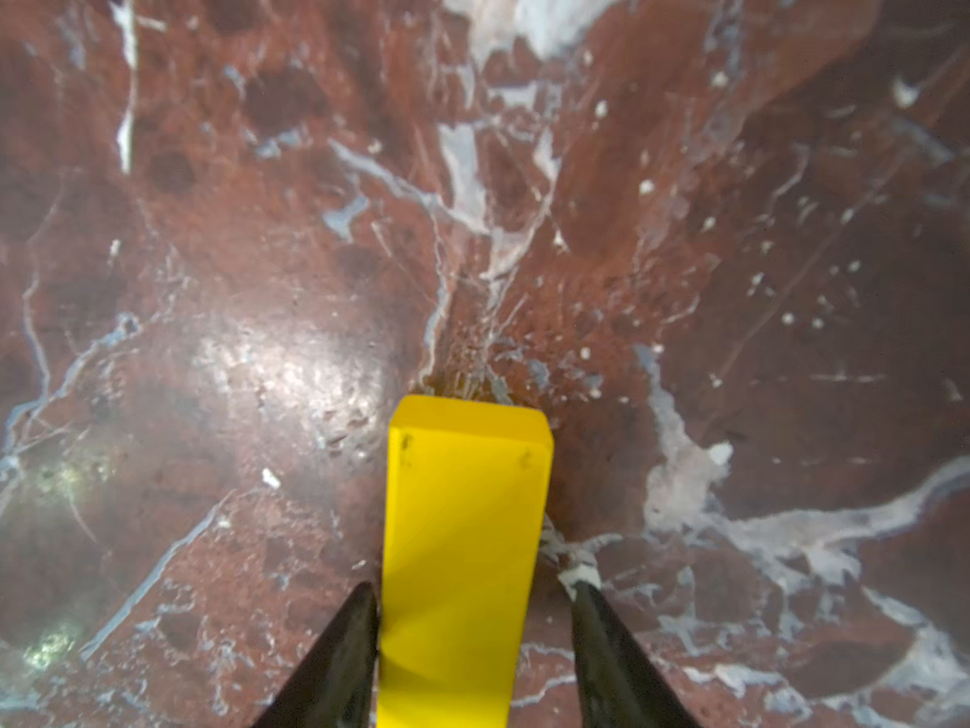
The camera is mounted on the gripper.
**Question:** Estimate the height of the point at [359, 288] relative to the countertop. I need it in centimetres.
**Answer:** approx. 0.0 centimetres

